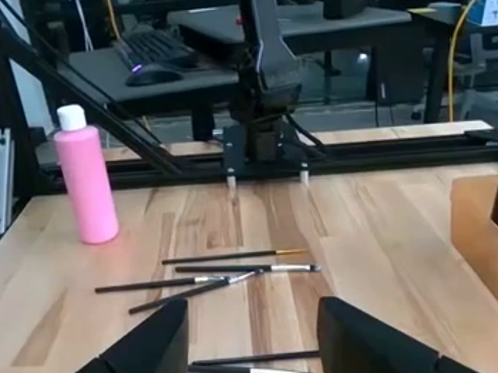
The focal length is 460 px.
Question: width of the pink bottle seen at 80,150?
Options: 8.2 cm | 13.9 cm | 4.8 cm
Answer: 4.8 cm

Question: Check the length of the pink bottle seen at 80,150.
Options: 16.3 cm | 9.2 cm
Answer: 16.3 cm

